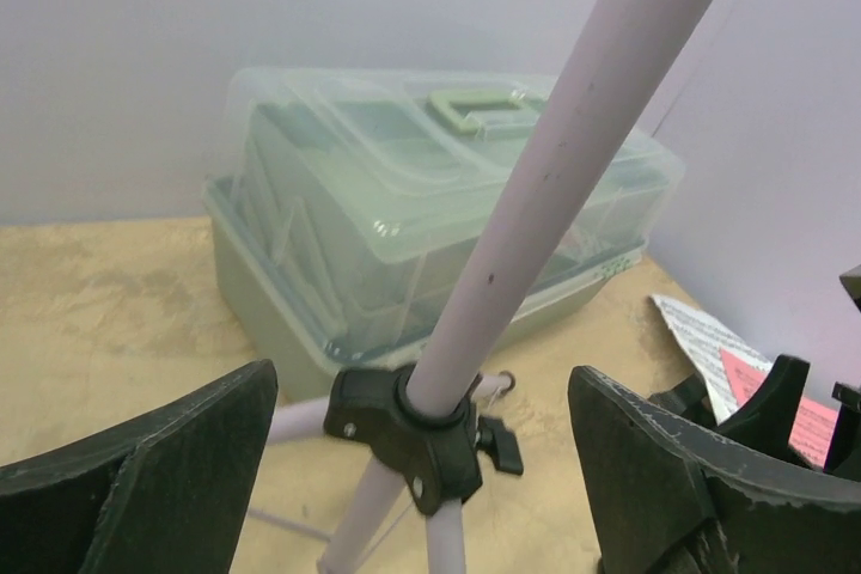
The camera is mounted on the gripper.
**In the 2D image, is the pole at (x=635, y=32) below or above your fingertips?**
In the 2D image, the pole at (x=635, y=32) is above the fingertips.

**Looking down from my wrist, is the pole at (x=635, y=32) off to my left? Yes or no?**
No

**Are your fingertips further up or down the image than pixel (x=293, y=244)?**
The fingertips are further down in the image.

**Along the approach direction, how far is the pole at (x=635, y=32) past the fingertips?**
Around 1.7 cm to go.

